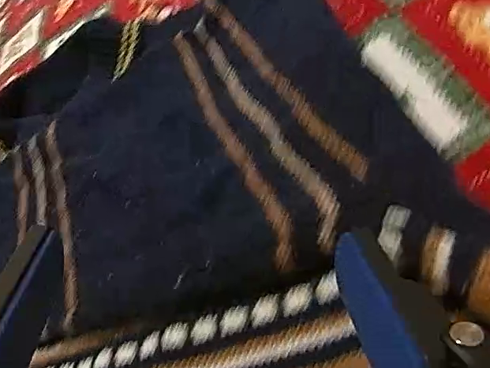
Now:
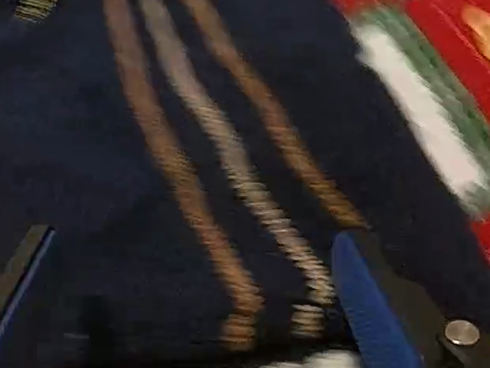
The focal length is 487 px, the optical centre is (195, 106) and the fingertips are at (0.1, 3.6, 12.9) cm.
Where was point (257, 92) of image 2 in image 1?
[292, 95]
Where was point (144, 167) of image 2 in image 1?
[216, 160]
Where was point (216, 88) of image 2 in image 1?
[262, 97]
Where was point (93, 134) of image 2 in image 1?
[175, 145]
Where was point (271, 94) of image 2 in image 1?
[302, 94]
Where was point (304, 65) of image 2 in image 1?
[323, 70]
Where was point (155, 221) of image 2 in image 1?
[225, 195]
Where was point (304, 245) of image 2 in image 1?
[331, 192]
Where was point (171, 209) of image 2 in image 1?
[237, 184]
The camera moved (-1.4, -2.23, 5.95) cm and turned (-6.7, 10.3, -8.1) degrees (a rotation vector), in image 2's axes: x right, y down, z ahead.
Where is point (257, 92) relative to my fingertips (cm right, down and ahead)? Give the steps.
Match in image 1: (292, 95)
Lens distortion: small
Without the rotation = (292, 95) rotated by (6.7, -10.3, 8.1) degrees = (208, 46)
Disparity in x = 208 - 257 = -49 px
Pixels from centre = 208 - 195 = 13 px
Depth = (focal length · move right - pixels from centre · move ahead) / disparity = (487 · (-1.4) - 13 · 5.95) / (-49) = (-681.8 - 77.35) / (-49) = -759.15 / (-49) = 15.5 cm
Right of the camera = (x - centre x) · depth / focal length = (257 - 195) · 15.5 / 487 = 2.0 cm
Down from the camera = (y - centre y) · depth / focal length = (92 - 106) · 15.5 / 487 = -0.4 cm
Offset = (right, down, depth) - fingertips = (2.0, -0.4, 15.5) - (0.1, 3.6, 12.9) = (1.9, -4.0, 2.6) cm
Would closing now pinch that exact spot? no
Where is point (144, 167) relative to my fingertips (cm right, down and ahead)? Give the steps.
Match in image 1: (216, 160)
Lens distortion: small
Without the rotation = (216, 160) rotated by (6.7, -10.3, 8.1) degrees = (125, 99)
Disparity in y = 99 - 167 = -68 px
Pixels from centre = 99 - 106 = -7 px
Depth = (focal length · move down - pixels from centre · move ahead) / disparity = (487 · (-2.23) - (-7) · 5.95) / (-68) = (-1086.01 - (-41.65)) / (-68) = -1044.36 / (-68) = 15.4 cm
Right of the camera = (x - centre x) · depth / focal length = (144 - 195) · 15.4 / 487 = -1.6 cm
Down from the camera = (y - centre y) · depth / focal length = (167 - 106) · 15.4 / 487 = 1.9 cm
Offset = (right, down, depth) - fingertips = (-1.6, 1.9, 15.4) - (0.1, 3.6, 12.9) = (-1.7, -1.7, 2.5) cm
Would closing now pinch that exact spot? no
